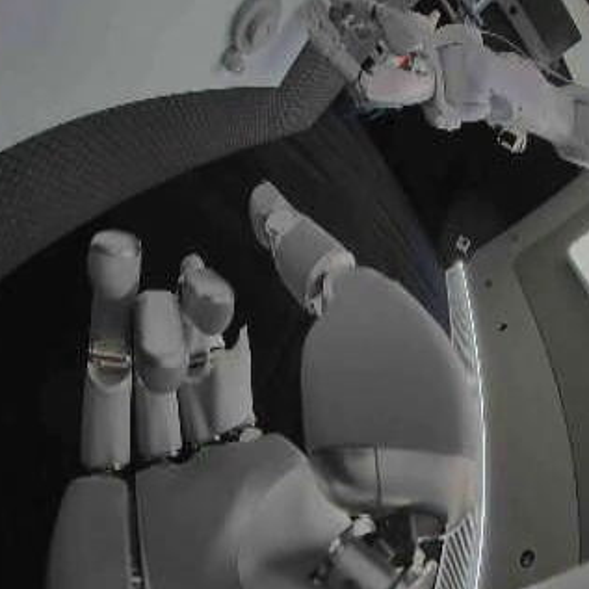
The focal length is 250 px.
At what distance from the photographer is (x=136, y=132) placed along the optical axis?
0.192 metres

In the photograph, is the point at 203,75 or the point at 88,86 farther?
the point at 203,75

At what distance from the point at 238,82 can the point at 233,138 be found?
122 millimetres

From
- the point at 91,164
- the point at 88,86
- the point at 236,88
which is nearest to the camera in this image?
the point at 88,86

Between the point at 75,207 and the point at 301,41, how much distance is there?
33.5cm

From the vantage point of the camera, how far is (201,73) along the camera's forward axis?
19.8 cm

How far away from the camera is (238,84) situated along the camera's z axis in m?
0.264

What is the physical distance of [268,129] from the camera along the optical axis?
18.64 inches

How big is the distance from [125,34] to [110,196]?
6.19 inches

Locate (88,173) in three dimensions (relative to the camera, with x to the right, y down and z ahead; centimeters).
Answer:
(-18.9, -9.2, 16.9)

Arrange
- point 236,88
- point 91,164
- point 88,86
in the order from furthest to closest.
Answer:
point 236,88
point 91,164
point 88,86

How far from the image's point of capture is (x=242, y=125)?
369mm

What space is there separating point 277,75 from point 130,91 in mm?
240

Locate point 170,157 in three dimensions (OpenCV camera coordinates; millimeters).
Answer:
(-153, -140, 269)

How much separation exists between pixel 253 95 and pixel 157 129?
16.9cm

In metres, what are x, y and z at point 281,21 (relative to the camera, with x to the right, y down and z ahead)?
(-0.006, -0.247, 0.218)

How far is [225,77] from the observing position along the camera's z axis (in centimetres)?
23.2

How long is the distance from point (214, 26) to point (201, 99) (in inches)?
3.37

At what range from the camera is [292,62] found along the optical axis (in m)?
0.323

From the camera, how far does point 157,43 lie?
131 millimetres

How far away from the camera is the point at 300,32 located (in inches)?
10.33

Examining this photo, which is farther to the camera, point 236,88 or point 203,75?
point 236,88
